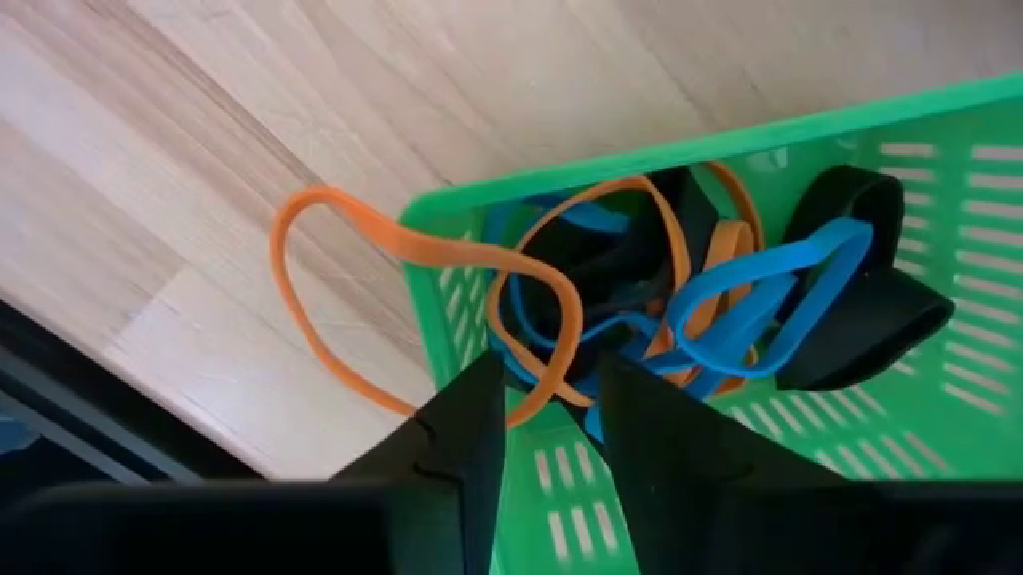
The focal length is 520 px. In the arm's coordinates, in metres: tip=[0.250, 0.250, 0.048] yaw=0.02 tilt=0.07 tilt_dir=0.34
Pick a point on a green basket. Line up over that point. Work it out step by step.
Green basket: at (924, 424)
Going straight down, the gripper lands at: (546, 329)
Error right in the picture ≈ 0.120 m
Error up in the picture ≈ -0.038 m
Picture right, in the arm's axes = (cos(yaw), sin(yaw)) = (cos(0.02), sin(0.02)) = (1.000, 0.020)
Picture up, in the arm's axes = (-sin(yaw), cos(yaw)) = (-0.020, 1.000)
Move = error right · picture right + error up · picture up = 0.120 · (1.000, 0.020) + (-0.038) · (-0.020, 1.000) = (0.121, -0.036) m
New position = tip + move = (0.250, 0.250) + (0.121, -0.036) = (0.371, 0.214) m
Distance to move = √(0.121² + (-0.036)²) = 0.126 m
Already lined up (within 0.02 m)? 0.126 ≥ 0.02, so no
